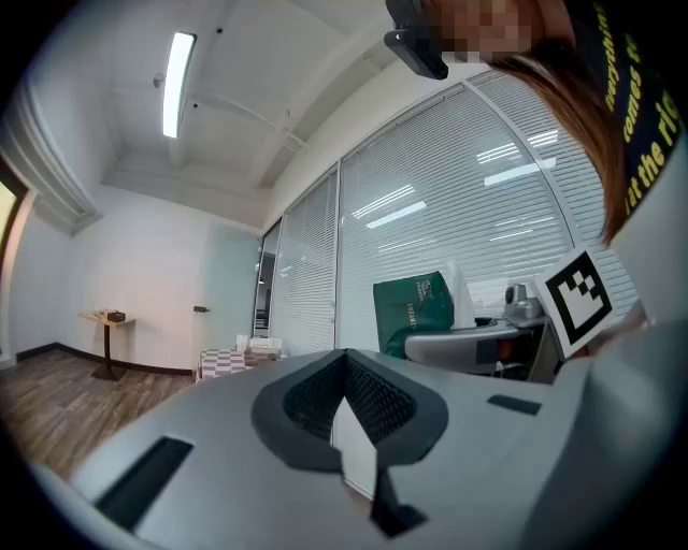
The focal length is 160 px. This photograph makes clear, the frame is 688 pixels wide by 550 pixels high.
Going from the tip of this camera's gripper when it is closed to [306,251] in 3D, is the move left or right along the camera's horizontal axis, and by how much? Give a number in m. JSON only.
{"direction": "left", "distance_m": 0.331}

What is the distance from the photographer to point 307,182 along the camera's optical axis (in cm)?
163.0

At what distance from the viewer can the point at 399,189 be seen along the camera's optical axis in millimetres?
791

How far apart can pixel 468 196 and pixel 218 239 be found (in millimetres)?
2951

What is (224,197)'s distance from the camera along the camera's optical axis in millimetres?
2335

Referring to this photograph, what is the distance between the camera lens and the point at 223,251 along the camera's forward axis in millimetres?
2158

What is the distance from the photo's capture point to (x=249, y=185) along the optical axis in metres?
2.682

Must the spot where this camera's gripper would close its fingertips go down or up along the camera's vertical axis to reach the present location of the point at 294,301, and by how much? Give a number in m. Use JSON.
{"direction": "down", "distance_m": 0.187}

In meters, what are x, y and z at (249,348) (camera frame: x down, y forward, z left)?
(0.606, 1.136, 0.764)

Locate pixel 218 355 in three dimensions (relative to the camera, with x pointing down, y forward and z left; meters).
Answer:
(0.570, 0.898, 0.880)

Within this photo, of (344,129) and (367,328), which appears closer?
(367,328)

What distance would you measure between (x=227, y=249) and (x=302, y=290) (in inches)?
71.49

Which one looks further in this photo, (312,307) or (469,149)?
(312,307)

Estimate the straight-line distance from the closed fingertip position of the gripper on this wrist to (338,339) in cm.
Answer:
84.4

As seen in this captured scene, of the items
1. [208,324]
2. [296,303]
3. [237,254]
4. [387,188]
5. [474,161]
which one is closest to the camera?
[474,161]

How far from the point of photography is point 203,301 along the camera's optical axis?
188.5 centimetres

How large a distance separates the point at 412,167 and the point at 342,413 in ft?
4.645

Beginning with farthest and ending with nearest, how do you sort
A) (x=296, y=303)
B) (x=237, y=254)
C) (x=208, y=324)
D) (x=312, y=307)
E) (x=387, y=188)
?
1. (x=237, y=254)
2. (x=208, y=324)
3. (x=296, y=303)
4. (x=312, y=307)
5. (x=387, y=188)

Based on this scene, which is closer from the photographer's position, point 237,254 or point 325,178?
point 325,178

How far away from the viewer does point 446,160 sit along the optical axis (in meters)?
0.609

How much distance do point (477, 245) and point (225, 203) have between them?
11.062 feet

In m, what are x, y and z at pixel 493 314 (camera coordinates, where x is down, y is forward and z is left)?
(0.134, 0.417, -0.496)

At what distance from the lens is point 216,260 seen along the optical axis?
2.081 metres

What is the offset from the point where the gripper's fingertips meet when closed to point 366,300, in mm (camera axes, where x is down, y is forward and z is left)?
(81, 706, -102)

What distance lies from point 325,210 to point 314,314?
33.04 inches

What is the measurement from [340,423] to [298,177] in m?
2.510

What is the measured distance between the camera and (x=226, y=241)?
2207 millimetres
